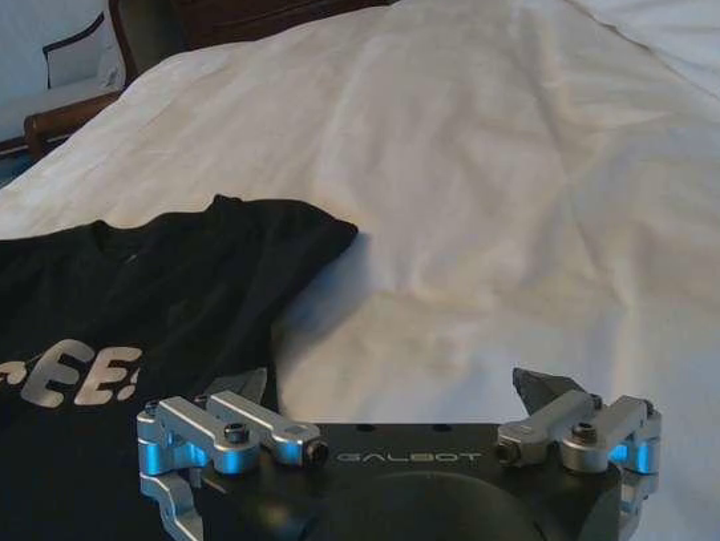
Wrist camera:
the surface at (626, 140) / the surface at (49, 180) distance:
84.8 cm
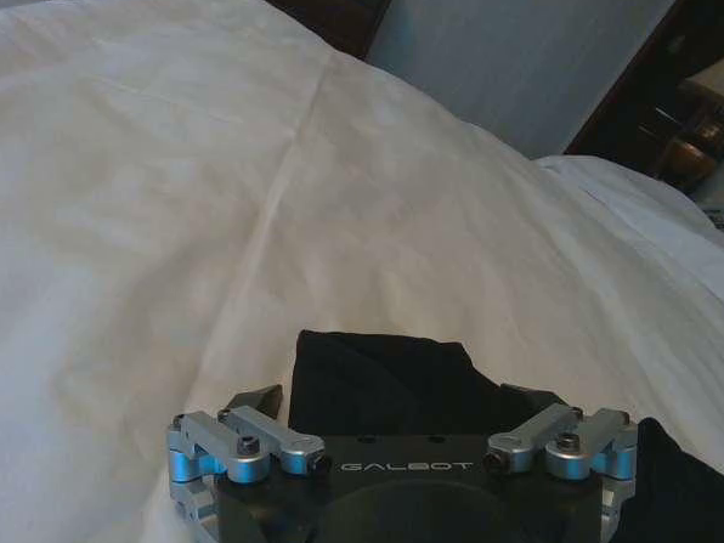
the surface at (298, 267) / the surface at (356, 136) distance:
32.8 cm
